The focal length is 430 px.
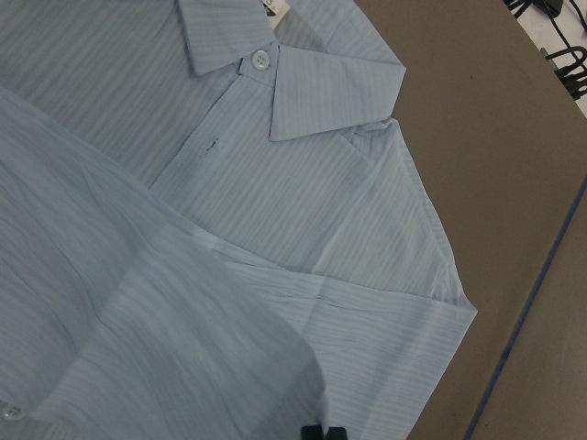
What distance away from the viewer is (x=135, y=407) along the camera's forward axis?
20.8 centimetres

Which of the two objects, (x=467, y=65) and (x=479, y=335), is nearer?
(x=467, y=65)

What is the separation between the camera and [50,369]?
21.9 centimetres

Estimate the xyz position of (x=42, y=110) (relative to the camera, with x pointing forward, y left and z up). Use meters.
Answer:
(0.232, 0.137, 0.061)

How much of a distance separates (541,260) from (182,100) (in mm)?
410

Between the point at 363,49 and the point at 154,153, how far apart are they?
176 millimetres

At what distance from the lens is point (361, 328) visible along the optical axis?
13.85 inches

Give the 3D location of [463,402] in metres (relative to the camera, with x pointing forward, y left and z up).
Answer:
(0.428, -0.170, -0.181)

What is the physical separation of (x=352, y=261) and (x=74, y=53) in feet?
0.77

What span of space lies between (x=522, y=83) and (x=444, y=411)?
1.080ft

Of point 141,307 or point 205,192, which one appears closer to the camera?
point 141,307

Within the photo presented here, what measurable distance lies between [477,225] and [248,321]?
0.29 m

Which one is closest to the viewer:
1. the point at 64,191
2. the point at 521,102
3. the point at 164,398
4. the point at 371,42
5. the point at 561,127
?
the point at 164,398

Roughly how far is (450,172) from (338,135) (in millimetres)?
126

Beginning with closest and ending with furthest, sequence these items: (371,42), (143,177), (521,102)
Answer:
(143,177)
(371,42)
(521,102)

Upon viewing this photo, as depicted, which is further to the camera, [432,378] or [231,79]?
[432,378]

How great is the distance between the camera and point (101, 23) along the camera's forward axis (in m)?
0.24

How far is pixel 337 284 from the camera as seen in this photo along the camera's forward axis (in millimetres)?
335

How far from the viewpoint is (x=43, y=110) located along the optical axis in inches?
9.14

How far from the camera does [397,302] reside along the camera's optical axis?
0.37m

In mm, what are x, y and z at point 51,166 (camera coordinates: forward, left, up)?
(229, 130, 30)

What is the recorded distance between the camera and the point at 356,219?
1.111 feet

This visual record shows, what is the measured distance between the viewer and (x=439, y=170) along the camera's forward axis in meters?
0.38
